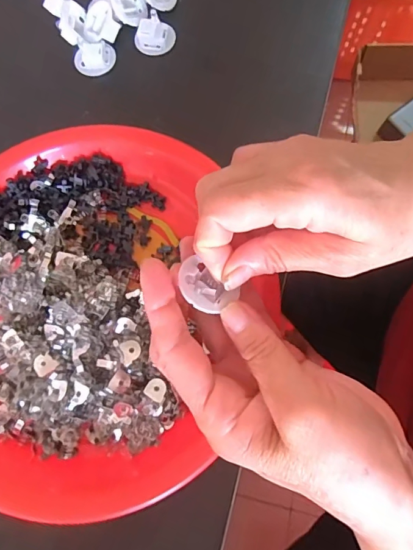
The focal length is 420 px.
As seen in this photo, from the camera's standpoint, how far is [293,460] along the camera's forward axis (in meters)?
0.184

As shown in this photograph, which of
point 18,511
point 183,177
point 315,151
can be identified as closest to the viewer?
point 315,151

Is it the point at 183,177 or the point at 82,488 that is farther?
the point at 183,177

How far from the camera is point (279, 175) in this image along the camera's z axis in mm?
178

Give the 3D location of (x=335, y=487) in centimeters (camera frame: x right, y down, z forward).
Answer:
(5.2, 8.4, 18.4)

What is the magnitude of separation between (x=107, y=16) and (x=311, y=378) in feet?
0.997

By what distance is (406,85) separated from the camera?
0.746 meters

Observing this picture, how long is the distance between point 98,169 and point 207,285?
127mm

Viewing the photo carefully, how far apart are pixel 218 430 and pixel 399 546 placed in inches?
3.44

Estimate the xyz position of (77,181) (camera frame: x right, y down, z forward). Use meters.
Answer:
(-0.090, -0.066, 0.289)

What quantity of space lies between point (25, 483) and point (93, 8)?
13.26 inches

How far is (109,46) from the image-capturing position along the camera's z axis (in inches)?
12.67

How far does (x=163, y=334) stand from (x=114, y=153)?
15.2 centimetres

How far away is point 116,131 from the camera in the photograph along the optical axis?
286 mm

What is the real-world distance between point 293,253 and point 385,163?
0.191ft

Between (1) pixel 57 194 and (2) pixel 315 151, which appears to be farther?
(1) pixel 57 194

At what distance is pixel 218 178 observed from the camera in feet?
0.658

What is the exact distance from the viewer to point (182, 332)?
0.205m

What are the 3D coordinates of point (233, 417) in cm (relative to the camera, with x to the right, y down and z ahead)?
(1.2, 6.0, 19.4)

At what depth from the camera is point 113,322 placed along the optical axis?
0.266 m

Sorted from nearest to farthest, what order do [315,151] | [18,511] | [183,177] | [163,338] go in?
[315,151] < [163,338] < [18,511] < [183,177]

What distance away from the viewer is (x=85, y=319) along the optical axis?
0.264 m

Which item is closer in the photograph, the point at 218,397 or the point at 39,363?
the point at 218,397
